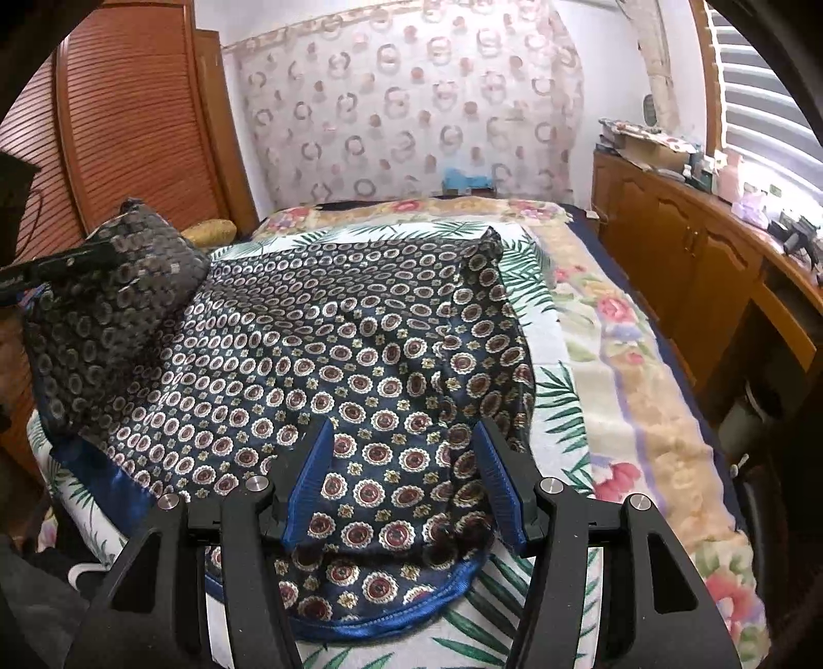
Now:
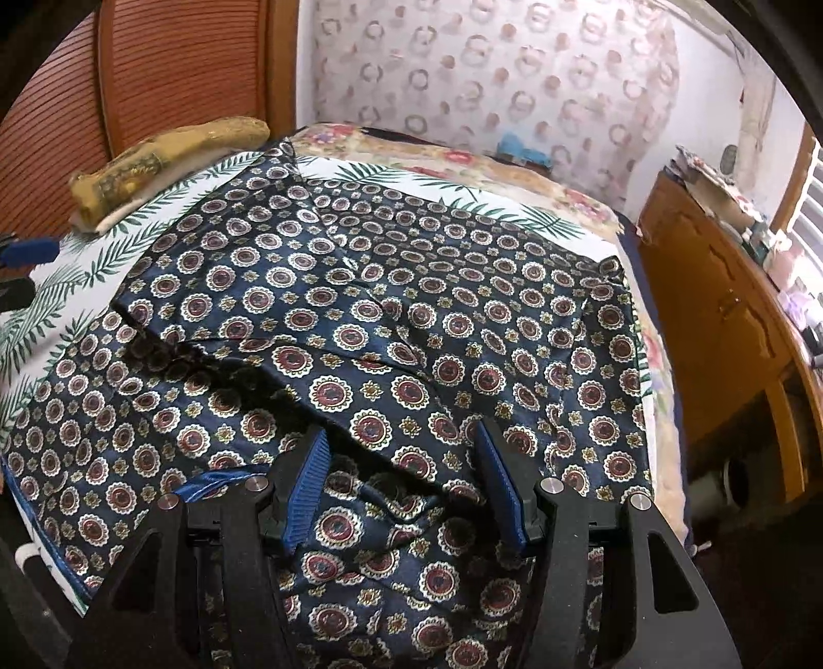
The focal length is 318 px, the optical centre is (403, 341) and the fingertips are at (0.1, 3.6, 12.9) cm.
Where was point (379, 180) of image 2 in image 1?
[323, 241]
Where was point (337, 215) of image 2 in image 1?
[295, 272]
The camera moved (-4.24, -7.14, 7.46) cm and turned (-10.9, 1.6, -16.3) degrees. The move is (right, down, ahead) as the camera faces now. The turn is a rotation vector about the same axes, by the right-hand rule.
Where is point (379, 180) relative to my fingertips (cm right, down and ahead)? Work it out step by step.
Same point in image 1: (323, 241)
Lens distortion: too large to triangulate
Estimated depth ≈ 30.0 cm
Right of the camera ≈ -2.5 cm
Down from the camera ≈ -16.8 cm
From the fingertips = (right, down, depth) - fingertips = (-2.5, -16.8, 30.0) - (0.1, 3.6, 12.9) = (-2.6, -20.4, 17.1) cm
If I closed now, would that point be between the fingertips? no
